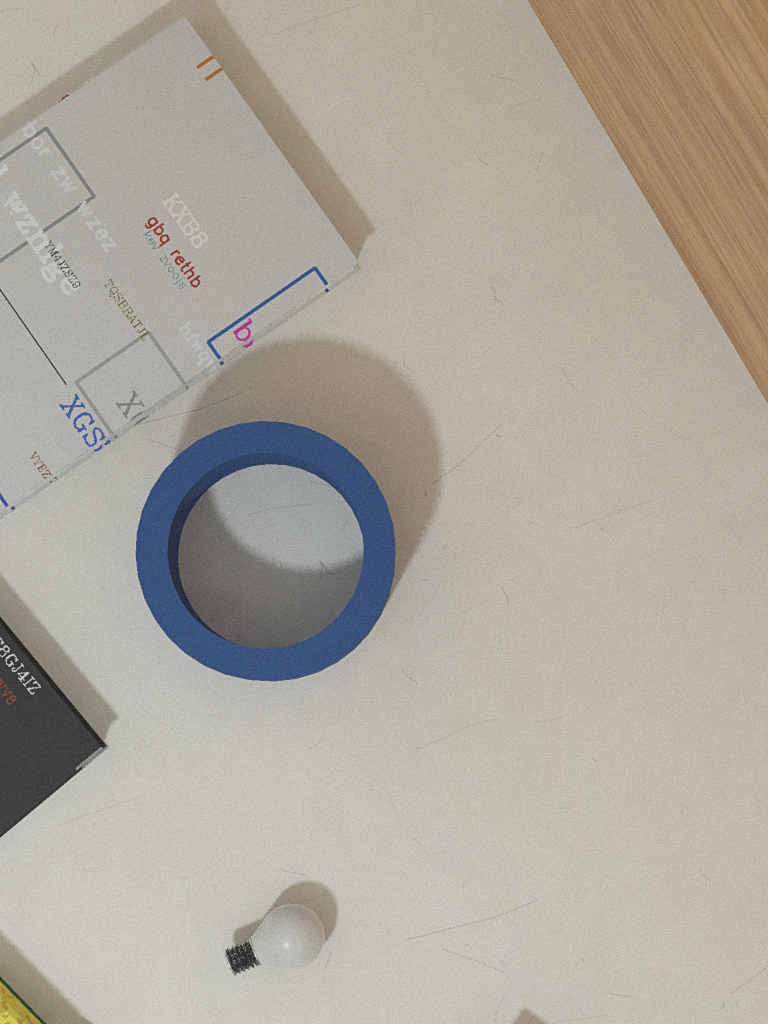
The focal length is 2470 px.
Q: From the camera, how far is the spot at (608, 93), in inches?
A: 38.2
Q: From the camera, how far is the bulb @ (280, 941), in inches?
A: 38.1
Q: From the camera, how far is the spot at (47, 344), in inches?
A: 39.0
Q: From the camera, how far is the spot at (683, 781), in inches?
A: 39.2
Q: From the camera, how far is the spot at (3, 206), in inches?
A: 39.2
